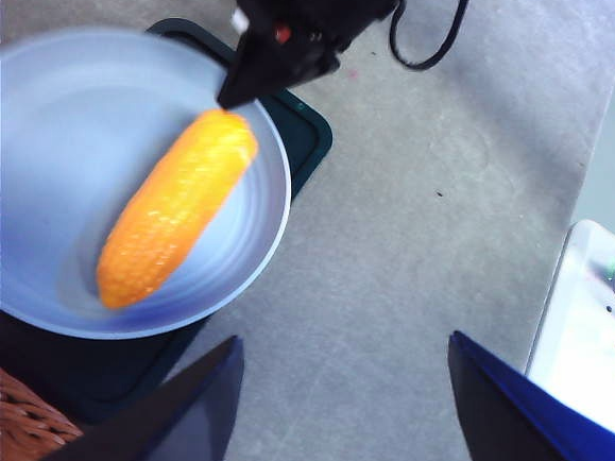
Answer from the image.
[INFO] camera range to the light-blue plate: 12.8 inches
[INFO] the orange-yellow corn physical width: 1.9 inches
[INFO] farther from camera (the flat black tray vs the orange-yellow corn): the flat black tray
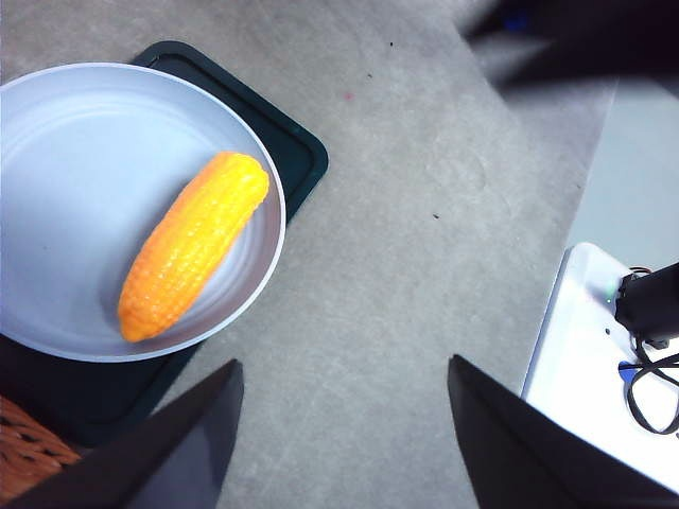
[INFO] camera range to the corn: 11.4 inches
[INFO] the corn physical width: 1.7 inches
[INFO] farther from camera (the white box vs the plate): the white box
